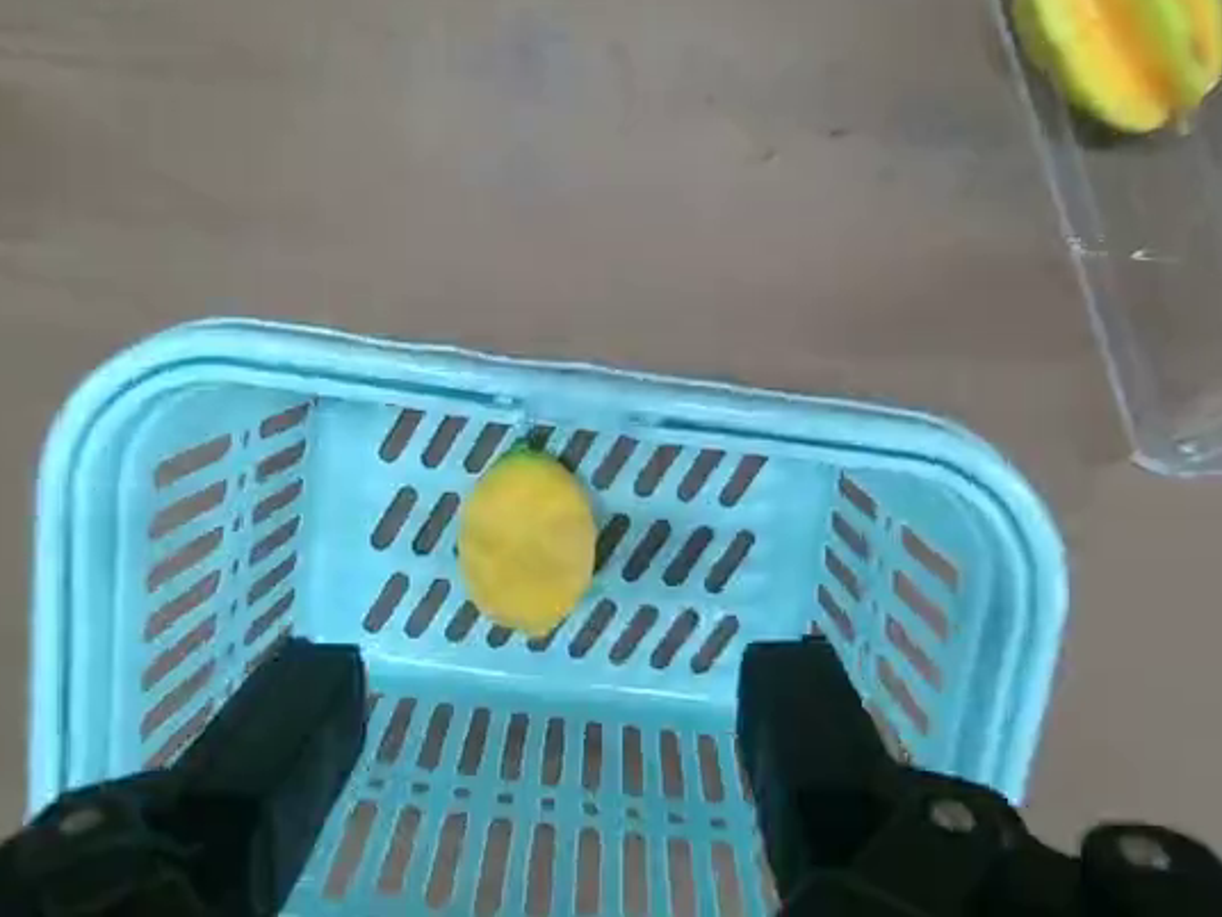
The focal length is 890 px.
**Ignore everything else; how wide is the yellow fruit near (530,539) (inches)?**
2.4 inches

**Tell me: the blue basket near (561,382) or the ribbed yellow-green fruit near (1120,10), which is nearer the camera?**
The blue basket

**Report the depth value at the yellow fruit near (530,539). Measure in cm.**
39.9 centimeters

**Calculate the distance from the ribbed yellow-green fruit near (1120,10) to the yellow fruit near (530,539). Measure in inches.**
13.2 inches

